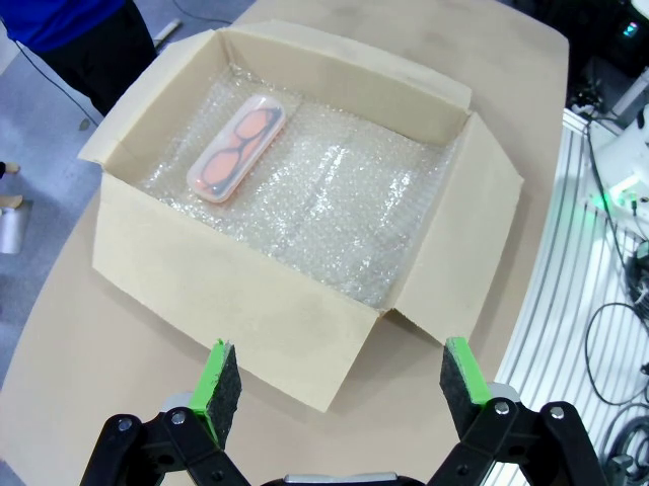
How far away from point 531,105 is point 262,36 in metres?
0.438

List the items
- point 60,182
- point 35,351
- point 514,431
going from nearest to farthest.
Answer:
1. point 514,431
2. point 35,351
3. point 60,182

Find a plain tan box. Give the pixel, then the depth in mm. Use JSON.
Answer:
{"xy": [222, 304], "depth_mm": 356}

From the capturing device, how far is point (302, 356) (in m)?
0.343

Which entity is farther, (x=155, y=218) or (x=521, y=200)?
(x=521, y=200)

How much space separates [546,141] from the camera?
0.490m

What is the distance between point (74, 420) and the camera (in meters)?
0.367

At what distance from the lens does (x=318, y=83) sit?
0.461 m

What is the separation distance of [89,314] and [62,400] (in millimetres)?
130

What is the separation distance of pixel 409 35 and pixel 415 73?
213 millimetres

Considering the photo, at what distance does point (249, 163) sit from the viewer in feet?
1.453

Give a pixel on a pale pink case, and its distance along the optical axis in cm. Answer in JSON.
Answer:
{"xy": [234, 148], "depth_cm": 44.1}

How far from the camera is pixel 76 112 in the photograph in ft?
5.385

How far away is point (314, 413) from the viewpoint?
378mm

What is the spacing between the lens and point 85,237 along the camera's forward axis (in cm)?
44.6

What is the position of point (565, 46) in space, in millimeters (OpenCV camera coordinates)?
(513, -431, 575)

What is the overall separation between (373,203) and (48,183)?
6.113 feet

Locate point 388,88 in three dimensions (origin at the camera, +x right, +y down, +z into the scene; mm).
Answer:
(80, -197, 419)

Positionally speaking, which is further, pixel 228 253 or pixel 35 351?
pixel 35 351
